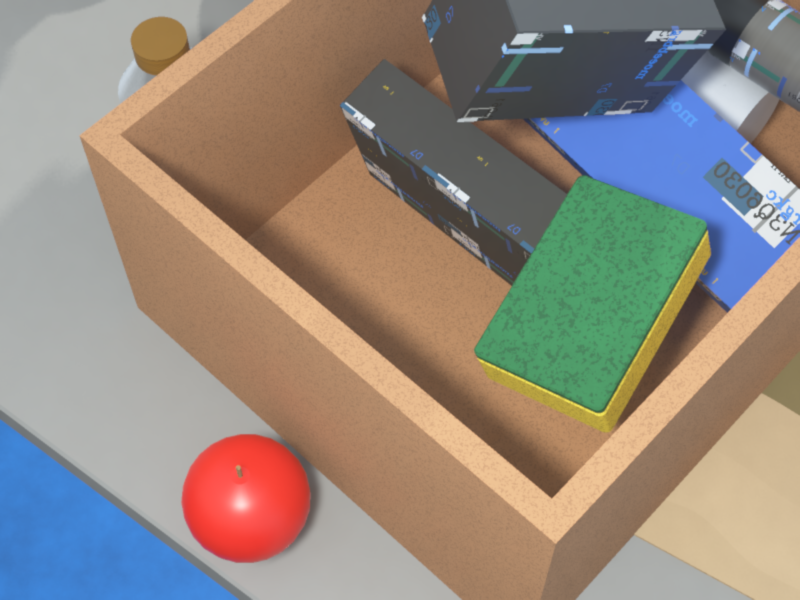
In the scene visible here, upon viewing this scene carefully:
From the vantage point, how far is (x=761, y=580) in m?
0.737

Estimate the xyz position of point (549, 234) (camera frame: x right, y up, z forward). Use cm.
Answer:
(7.4, 3.3, 69.6)

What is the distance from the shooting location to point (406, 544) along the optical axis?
0.741 m

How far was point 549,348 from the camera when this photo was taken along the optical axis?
66.9 cm

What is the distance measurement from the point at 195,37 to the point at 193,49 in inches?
9.04

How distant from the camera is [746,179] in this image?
2.467 ft

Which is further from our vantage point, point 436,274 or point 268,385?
point 436,274

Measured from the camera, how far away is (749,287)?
0.751 metres

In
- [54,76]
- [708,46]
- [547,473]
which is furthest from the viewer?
[54,76]

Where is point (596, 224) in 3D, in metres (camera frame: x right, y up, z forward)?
(0.097, 0.037, 0.692)

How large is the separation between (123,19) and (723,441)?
1.559ft

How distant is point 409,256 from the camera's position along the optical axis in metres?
0.835

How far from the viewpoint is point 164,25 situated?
2.457ft

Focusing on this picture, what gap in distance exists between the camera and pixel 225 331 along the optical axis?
718mm

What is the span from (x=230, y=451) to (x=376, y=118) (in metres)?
0.201

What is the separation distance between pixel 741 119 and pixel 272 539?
1.187ft

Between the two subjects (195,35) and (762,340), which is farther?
(195,35)

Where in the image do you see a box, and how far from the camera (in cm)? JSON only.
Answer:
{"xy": [565, 54], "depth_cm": 66.1}
